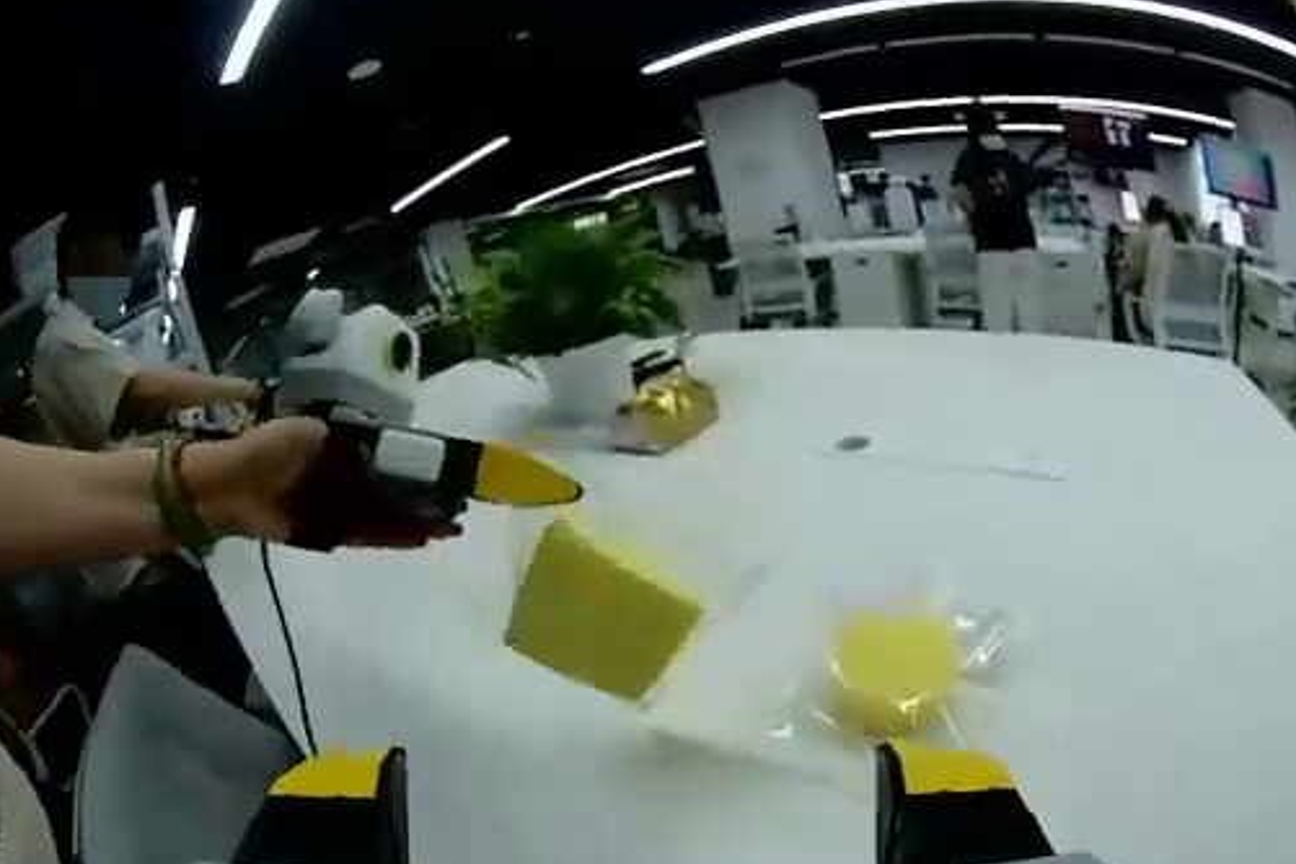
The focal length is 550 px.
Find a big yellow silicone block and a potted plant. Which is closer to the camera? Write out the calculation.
Big yellow silicone block: at (598, 614), depth ≈ 25.8 cm
Potted plant: at (570, 291), depth ≈ 76.3 cm
Depths: 25.8 < 76.3
Answer: big yellow silicone block
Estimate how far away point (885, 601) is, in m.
0.369
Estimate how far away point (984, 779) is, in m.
0.077
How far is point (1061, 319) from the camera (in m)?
2.119
